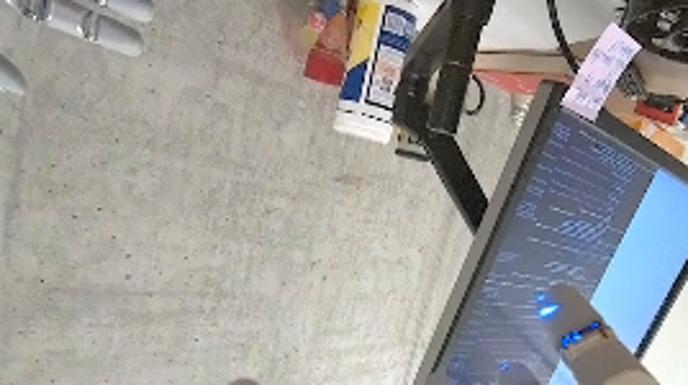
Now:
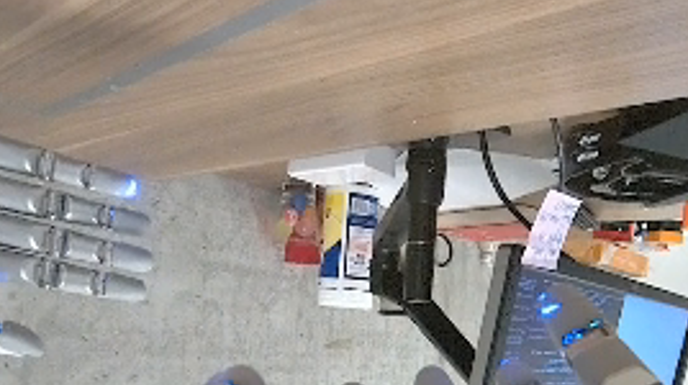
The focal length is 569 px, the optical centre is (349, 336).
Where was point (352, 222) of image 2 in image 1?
[384, 40]
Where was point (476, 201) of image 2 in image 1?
[521, 42]
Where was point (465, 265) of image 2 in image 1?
[494, 120]
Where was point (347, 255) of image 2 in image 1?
[373, 78]
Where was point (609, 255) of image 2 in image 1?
[648, 132]
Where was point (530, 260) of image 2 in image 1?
[570, 104]
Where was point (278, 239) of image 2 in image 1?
[300, 49]
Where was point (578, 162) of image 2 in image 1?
[648, 1]
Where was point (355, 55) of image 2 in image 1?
out of view
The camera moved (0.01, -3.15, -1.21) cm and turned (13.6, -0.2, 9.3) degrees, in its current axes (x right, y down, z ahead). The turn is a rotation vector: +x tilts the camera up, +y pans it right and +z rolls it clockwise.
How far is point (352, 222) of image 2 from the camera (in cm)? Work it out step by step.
Match in image 1: (384, 40)
Lens distortion: small, but non-square pixels can throw off triangulation
Estimated depth ≈ 109.3 cm
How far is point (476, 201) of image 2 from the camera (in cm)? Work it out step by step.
Match in image 1: (521, 42)
Lens distortion: small, but non-square pixels can throw off triangulation
Estimated depth ≈ 106.3 cm
